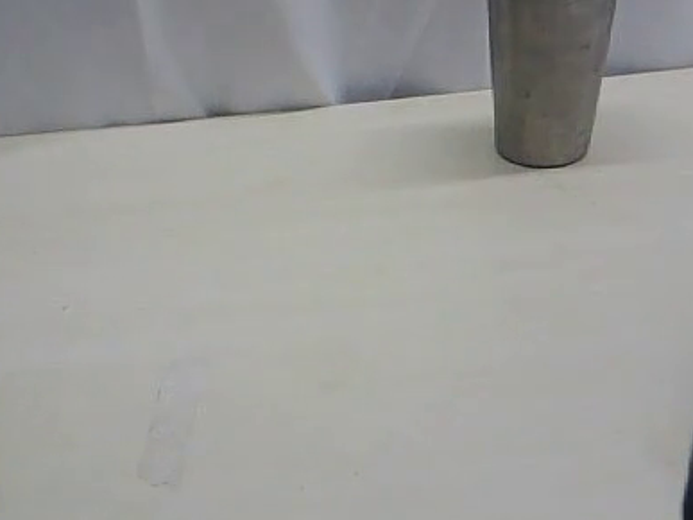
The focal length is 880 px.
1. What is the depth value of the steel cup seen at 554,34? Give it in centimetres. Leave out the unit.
51
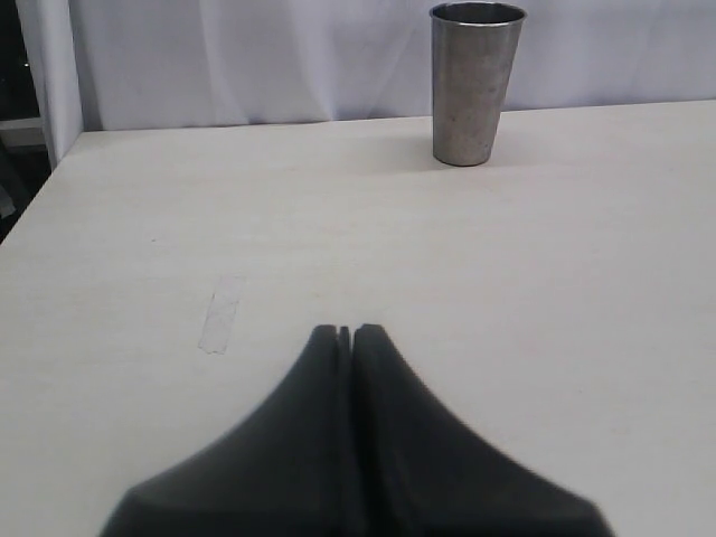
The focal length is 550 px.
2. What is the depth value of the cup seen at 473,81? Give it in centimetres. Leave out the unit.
50
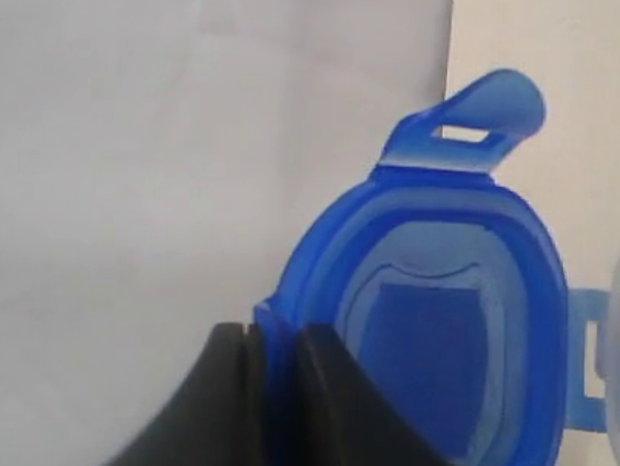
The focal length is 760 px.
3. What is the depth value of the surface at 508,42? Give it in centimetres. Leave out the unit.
47
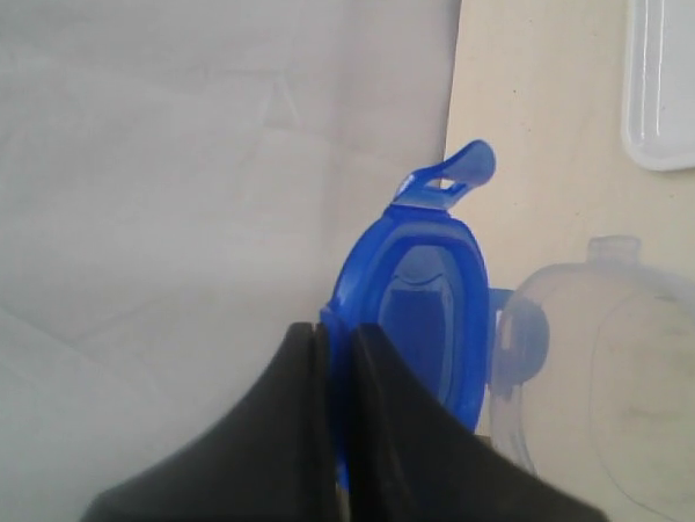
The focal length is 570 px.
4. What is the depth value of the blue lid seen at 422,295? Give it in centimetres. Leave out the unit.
16
